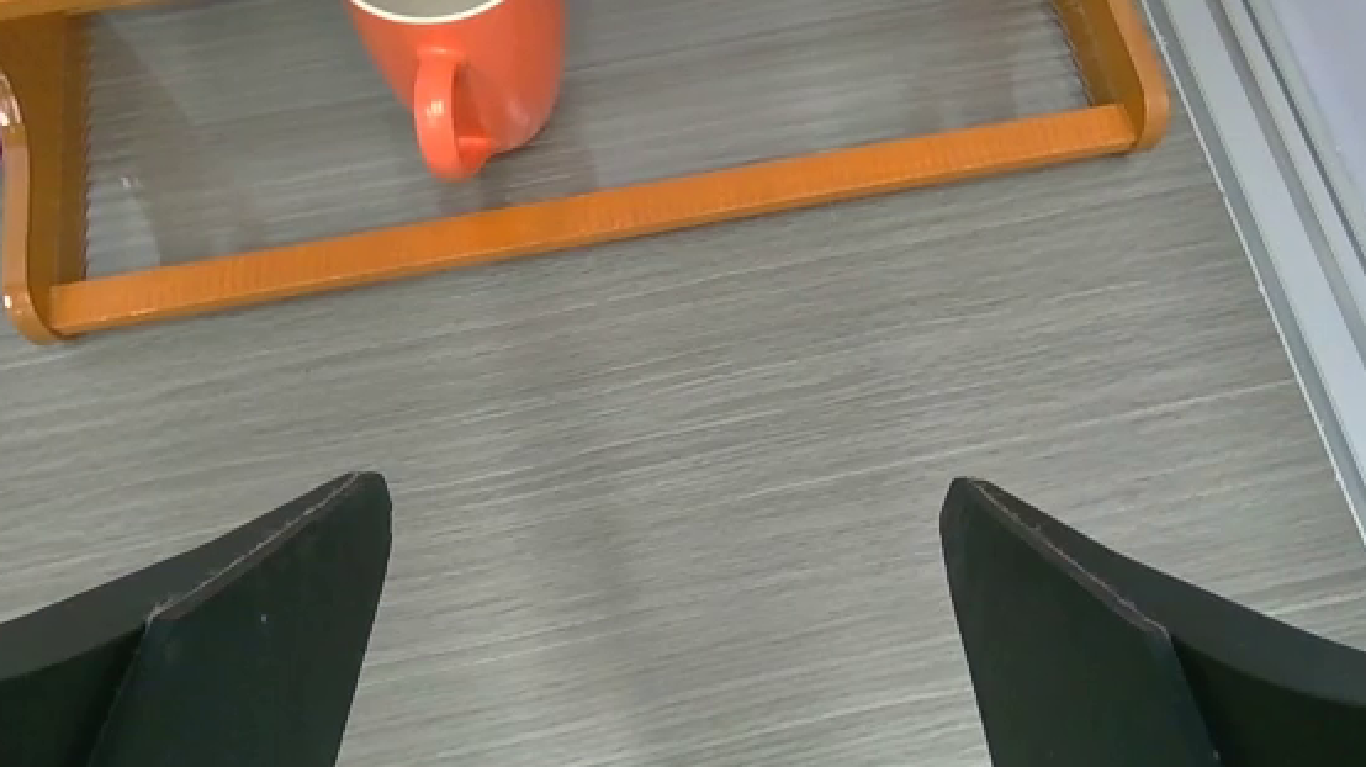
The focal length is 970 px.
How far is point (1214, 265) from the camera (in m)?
0.422
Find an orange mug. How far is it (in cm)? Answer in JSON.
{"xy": [457, 20], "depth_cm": 31.7}
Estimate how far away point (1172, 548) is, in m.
0.381
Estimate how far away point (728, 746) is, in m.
0.359
